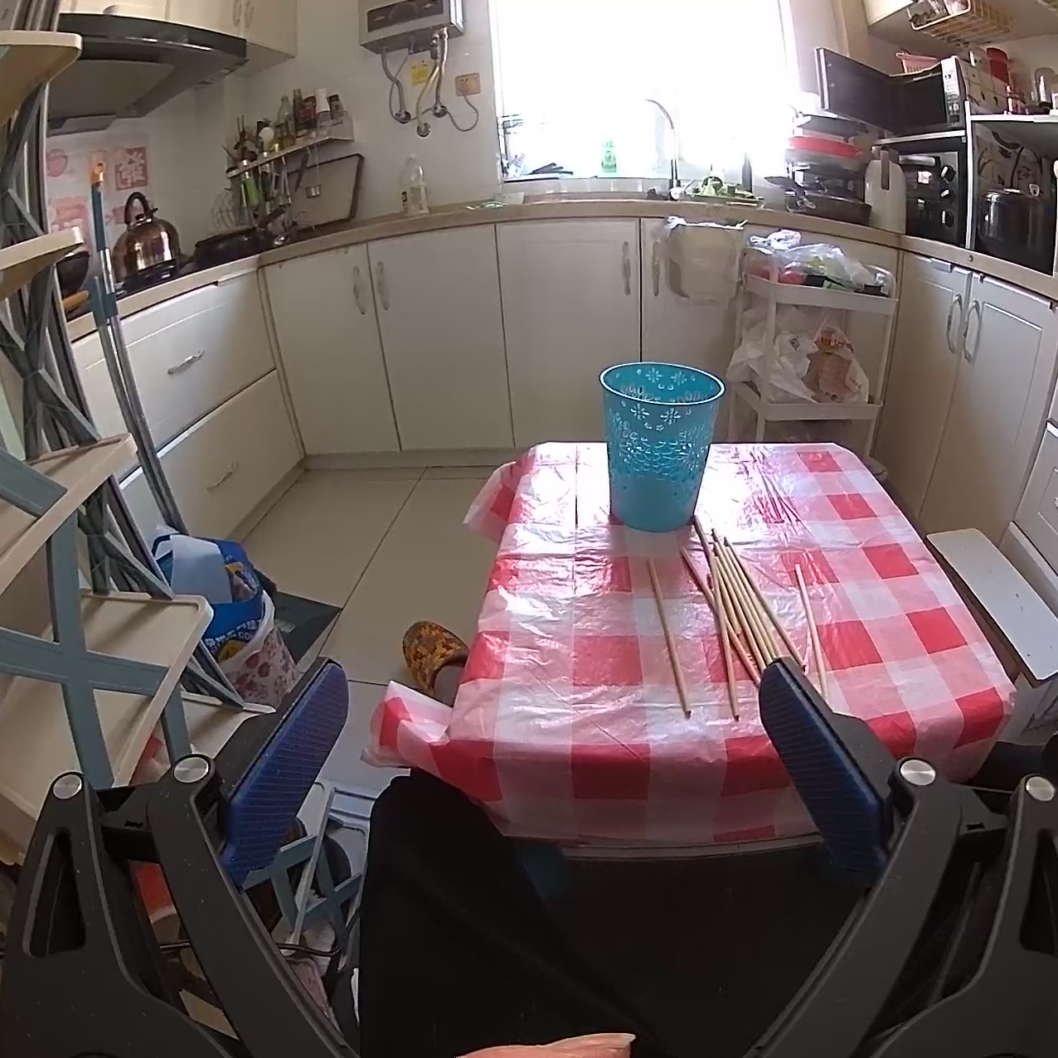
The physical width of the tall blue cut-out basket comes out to 105 millimeters.
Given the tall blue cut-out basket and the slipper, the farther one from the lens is the slipper.
